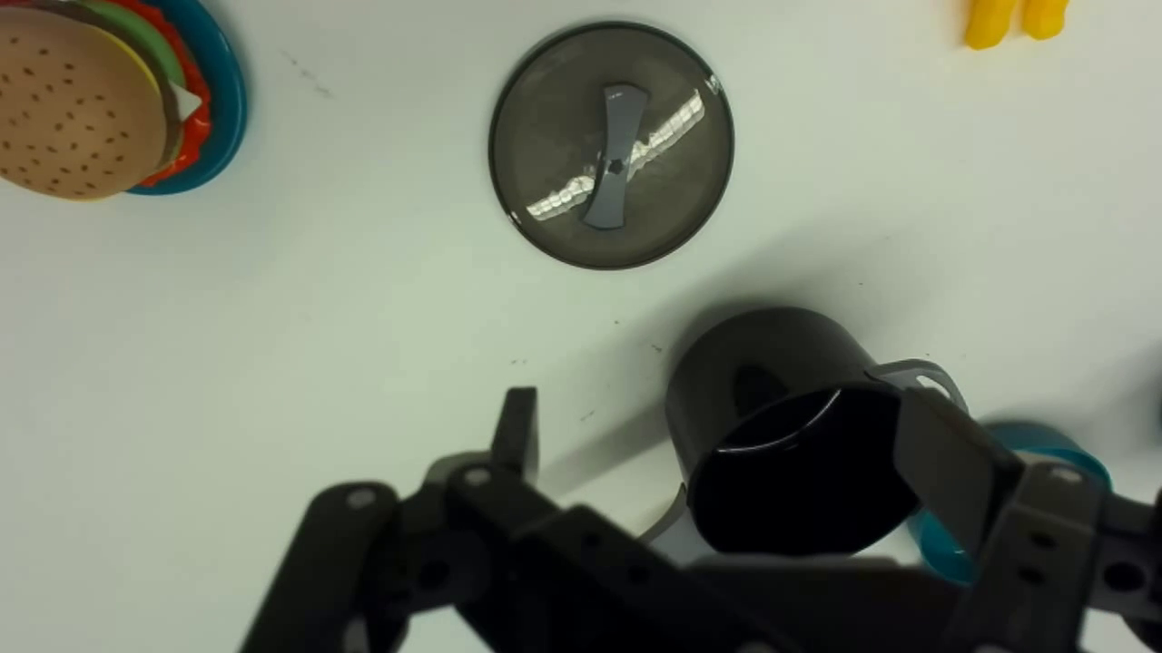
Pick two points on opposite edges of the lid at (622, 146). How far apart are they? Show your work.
Real span ≈ 11.2 cm
Endpoints: (490, 146), (733, 146)
Apparent span = 733 - 490 = 243 px
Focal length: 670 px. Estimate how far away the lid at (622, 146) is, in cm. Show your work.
Depth = focal length * real span / apparent span = 670 * 11.2 / 243 = 30.9 cm
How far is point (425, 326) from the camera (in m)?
0.347
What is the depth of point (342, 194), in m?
0.310
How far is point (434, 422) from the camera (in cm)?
37.7
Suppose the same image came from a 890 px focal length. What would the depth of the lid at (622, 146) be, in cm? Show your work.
Depth = focal length * real span / apparent span = 890 * 11.2 / 243 = 41.0 cm
